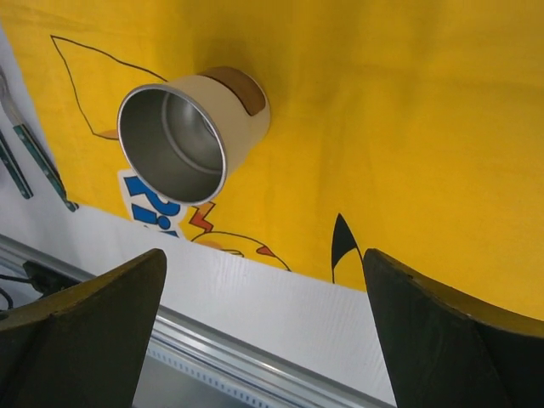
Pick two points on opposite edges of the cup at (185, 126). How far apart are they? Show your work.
Actual size ≈ 9.8 cm
Opposite edges: (143, 180), (233, 68)
Size in pixels = √((233 - 143)² + (180 - 68)²) = 144 px
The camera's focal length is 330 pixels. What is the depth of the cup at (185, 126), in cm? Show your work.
Distance from the camera = focal length · actual size / size in pixels = 330 · 9.8 / 144 = 22.5 cm
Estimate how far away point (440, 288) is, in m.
0.10
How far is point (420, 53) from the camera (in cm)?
19.3
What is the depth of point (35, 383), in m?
0.07
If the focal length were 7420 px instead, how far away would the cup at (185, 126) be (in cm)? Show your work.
Distance from the camera = focal length · actual size / size in pixels = 7420 · 9.8 / 144 = 505.0 cm
